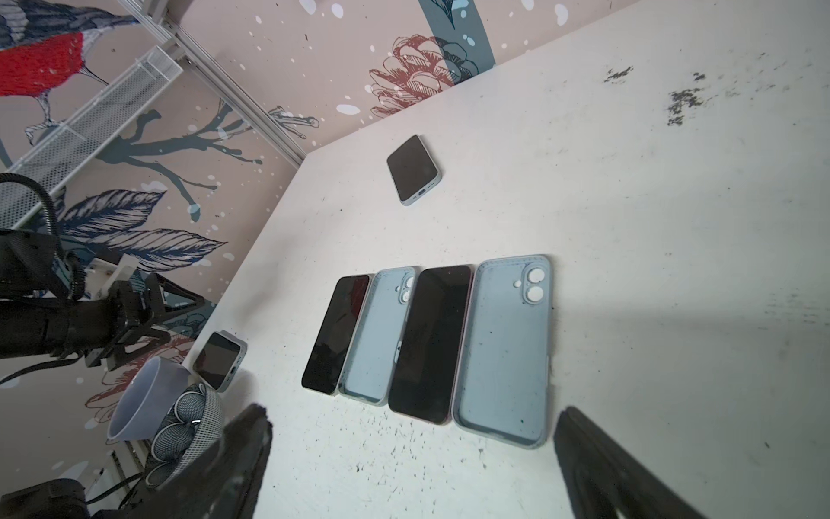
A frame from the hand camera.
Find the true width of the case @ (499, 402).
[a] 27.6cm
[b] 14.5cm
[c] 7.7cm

[c] 7.7cm

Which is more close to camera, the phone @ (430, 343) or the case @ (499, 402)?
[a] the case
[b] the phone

[a] the case

